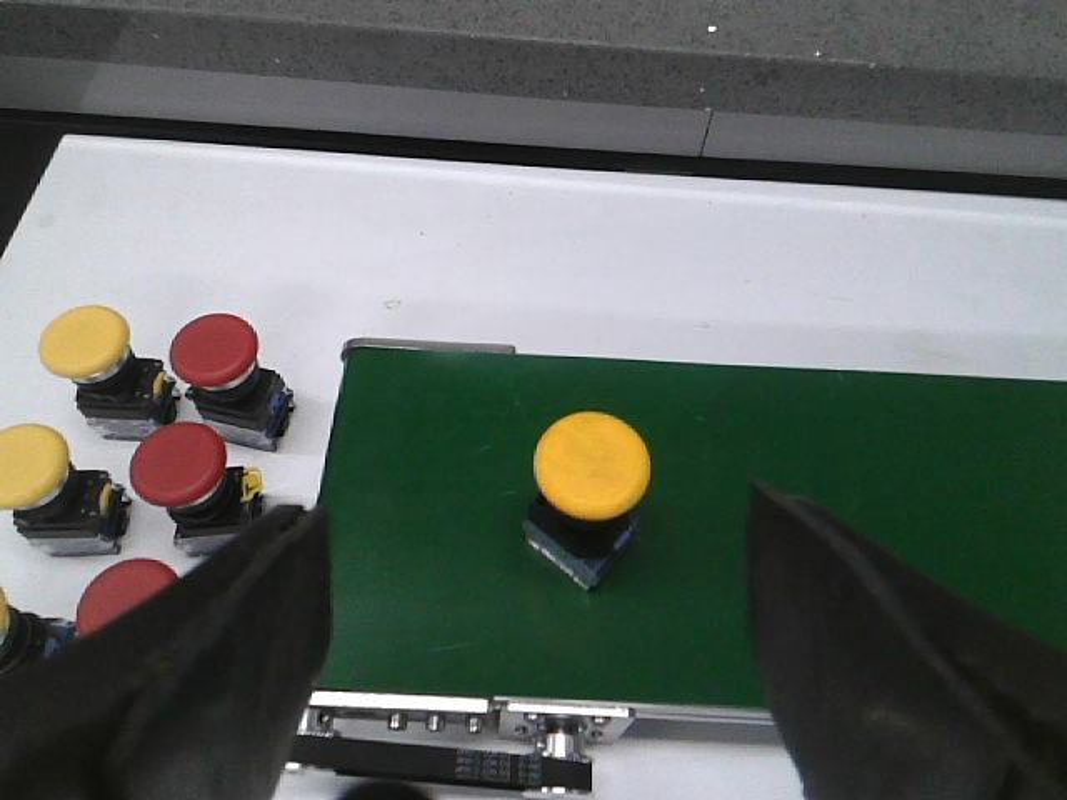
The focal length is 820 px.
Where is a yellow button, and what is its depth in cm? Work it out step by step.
Pixel: (591, 459)
Endpoints: (534, 466), (649, 466)
Apparent size = 649 - 534 = 115 px
True size: about 3.9 cm
Distance = focal length * true size / apparent size = 820 * 3.9 / 115 = 27.8 cm
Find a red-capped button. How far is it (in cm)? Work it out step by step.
Pixel: (212, 350)
Endpoints: (170, 350), (257, 350)
Apparent size = 257 - 170 = 87 px
True size: about 3.7 cm
Distance = focal length * true size / apparent size = 820 * 3.7 / 87 = 34.9 cm
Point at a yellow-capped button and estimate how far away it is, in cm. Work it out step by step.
Pixel: (35, 454)
Endpoints: (35, 424), (35, 505)
Apparent size = 505 - 424 = 81 px
True size: about 3.4 cm
Distance = focal length * true size / apparent size = 820 * 3.4 / 81 = 34.4 cm
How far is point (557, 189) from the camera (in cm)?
51.7
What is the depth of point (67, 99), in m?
0.519
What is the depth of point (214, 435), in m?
0.340
